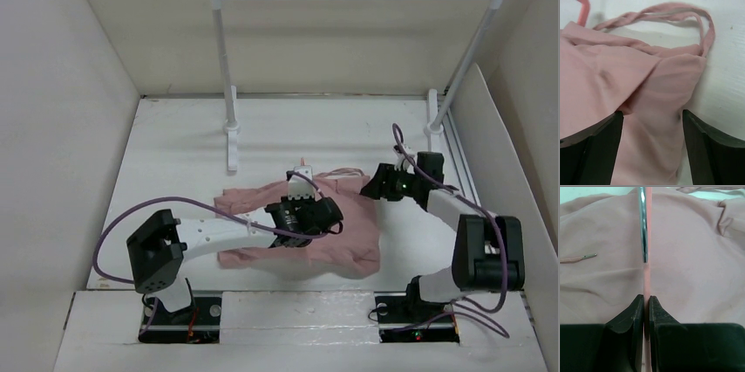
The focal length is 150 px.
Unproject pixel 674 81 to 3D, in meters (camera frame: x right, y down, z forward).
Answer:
(0.026, -0.013, 0.179)

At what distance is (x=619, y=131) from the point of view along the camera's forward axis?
135 millimetres

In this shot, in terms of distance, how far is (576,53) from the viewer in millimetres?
254

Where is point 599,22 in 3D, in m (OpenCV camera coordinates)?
(-0.094, -0.124, 0.271)

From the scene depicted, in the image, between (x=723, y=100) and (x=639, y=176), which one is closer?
(x=723, y=100)

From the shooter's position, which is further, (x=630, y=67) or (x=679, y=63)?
(x=630, y=67)

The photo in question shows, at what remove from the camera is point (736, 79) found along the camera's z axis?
14.9 cm

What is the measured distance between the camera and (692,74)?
0.564 feet

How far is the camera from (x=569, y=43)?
26.5 cm

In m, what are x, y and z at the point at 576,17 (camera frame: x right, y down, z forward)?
(-0.156, -0.154, 0.315)

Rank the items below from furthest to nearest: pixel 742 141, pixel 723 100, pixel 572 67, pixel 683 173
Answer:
pixel 572 67
pixel 683 173
pixel 723 100
pixel 742 141

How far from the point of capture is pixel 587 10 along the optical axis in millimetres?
289

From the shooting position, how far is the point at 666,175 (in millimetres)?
192

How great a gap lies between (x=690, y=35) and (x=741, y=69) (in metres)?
0.067

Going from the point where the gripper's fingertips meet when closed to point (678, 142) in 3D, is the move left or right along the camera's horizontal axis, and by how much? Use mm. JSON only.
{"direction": "right", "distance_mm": 32}

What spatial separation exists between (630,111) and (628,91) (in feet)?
0.090

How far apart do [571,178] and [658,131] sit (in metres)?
0.132

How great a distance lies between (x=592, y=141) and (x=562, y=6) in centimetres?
37.6

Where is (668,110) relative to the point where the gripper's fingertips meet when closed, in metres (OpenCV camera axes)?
(0.020, 0.001, 0.036)

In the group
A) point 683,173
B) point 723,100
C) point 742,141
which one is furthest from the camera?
point 683,173

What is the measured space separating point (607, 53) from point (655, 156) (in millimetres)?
158

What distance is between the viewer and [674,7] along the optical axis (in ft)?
0.599

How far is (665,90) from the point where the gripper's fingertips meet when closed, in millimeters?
45

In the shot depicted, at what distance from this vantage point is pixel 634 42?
0.214m

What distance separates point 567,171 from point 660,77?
0.456ft

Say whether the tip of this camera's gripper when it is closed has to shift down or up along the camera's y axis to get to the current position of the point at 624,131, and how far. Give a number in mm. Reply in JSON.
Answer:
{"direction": "down", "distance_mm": 30}

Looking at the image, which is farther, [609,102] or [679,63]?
[609,102]
